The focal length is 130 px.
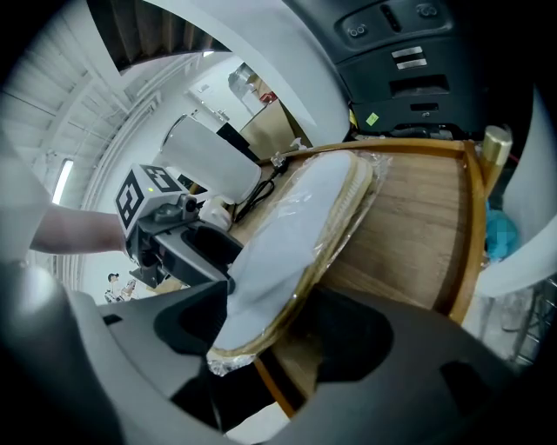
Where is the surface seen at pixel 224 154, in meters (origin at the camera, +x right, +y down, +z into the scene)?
(-0.120, -0.175, 0.304)

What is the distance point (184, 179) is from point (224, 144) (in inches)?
11.56

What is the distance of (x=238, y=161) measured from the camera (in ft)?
1.07

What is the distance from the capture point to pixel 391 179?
0.10 metres

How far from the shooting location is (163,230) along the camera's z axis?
11.9 centimetres

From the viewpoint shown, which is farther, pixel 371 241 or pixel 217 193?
pixel 217 193

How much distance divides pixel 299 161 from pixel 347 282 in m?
0.23

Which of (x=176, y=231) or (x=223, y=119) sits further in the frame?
(x=223, y=119)

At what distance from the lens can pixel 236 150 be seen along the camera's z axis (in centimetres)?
32.8

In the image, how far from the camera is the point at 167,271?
111mm

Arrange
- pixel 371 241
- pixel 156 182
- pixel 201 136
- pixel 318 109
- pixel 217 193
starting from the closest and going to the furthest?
pixel 371 241 → pixel 156 182 → pixel 201 136 → pixel 217 193 → pixel 318 109

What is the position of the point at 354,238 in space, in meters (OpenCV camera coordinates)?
(0.079, 0.015, 0.113)

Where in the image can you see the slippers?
[296,230]

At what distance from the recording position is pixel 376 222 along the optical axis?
10.4cm

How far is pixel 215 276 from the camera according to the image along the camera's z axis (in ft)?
0.37

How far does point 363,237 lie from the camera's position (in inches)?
4.23

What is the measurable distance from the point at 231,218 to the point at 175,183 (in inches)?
7.96

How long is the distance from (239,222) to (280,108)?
0.57 m
